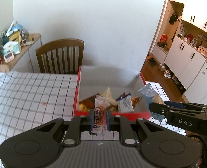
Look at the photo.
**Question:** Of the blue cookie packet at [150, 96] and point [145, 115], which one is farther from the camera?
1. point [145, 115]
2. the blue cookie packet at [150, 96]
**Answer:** 1.

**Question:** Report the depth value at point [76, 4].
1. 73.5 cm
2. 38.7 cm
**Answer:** 1.

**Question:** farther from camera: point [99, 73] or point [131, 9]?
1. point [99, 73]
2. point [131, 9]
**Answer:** 2.

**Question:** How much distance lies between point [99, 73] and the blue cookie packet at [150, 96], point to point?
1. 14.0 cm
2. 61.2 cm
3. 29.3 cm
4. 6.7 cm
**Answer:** 3.

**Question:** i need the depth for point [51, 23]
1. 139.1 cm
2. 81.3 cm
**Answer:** 2.

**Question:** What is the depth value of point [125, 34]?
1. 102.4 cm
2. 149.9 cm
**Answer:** 1.

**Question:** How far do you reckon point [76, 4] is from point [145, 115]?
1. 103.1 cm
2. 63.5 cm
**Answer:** 1.

